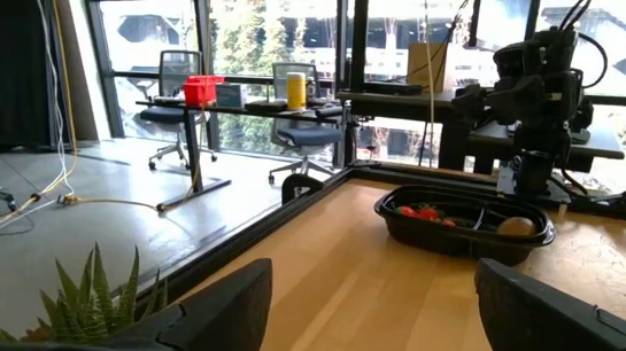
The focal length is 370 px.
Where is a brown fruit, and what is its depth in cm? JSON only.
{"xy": [517, 227], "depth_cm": 48.5}
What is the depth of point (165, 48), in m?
3.189
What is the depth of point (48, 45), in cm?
315.3
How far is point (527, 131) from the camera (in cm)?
65.6
